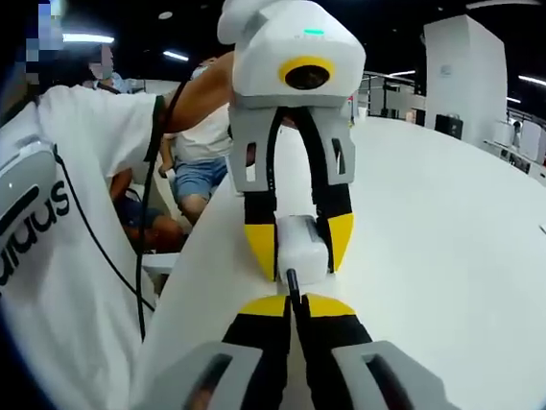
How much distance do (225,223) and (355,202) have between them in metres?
0.174

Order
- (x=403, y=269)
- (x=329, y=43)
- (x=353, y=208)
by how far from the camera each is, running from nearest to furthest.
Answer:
(x=329, y=43)
(x=403, y=269)
(x=353, y=208)

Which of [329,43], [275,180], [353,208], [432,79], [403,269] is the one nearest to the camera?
[329,43]

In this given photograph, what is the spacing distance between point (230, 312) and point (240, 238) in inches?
3.58

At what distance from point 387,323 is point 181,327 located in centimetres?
14.9

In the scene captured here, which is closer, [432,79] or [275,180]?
[275,180]

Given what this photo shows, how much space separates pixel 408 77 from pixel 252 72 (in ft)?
21.350

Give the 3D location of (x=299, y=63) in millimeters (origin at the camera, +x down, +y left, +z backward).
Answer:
(-68, -11, -79)

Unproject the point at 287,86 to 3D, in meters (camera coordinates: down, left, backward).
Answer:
(-0.066, -0.006, -0.100)

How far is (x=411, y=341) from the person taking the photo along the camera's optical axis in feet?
0.290

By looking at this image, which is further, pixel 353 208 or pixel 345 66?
pixel 353 208

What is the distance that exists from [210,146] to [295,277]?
105.7 centimetres

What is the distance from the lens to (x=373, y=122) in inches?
44.14

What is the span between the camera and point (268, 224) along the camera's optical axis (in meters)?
0.141

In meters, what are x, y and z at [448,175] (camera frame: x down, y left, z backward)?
(-0.071, -0.399, -0.331)

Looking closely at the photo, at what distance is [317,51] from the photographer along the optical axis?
0.073 metres

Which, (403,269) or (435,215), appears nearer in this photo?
(403,269)

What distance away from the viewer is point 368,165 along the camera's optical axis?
39.2cm

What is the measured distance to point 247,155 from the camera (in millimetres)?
139

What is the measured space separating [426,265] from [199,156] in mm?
1110

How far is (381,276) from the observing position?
146 millimetres

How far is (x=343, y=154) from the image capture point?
0.142 meters

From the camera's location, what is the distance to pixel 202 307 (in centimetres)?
13.8
